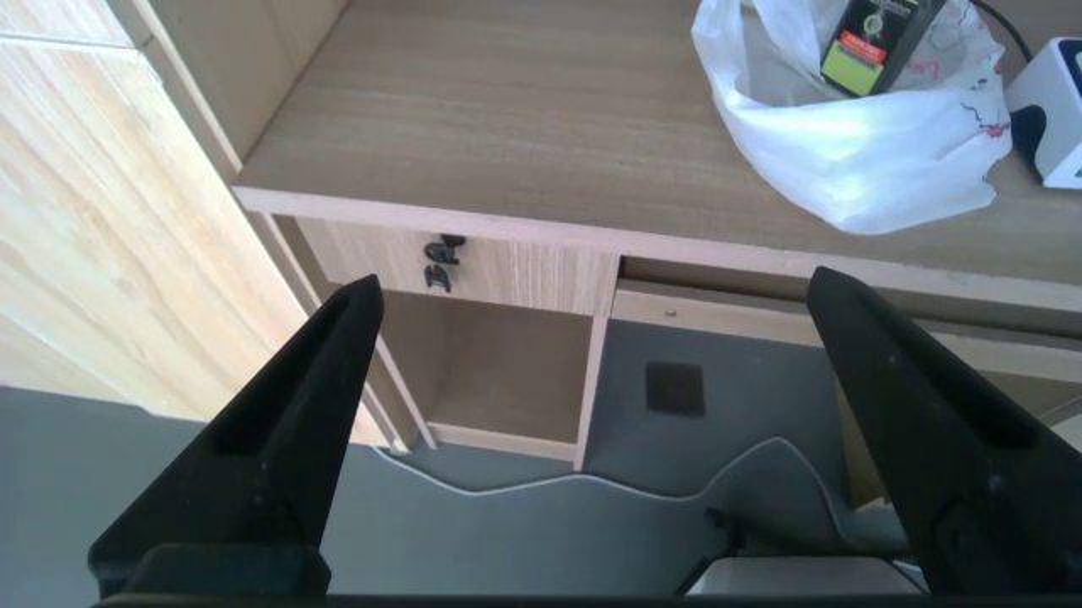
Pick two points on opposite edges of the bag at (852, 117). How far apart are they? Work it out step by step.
True span ≈ 21.4 cm
Edges: (722, 117), (1008, 117)
Span in pixels = 1008 - 722 = 286 px
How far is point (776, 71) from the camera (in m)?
0.521
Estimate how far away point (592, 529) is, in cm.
98.8
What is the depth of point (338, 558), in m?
0.968
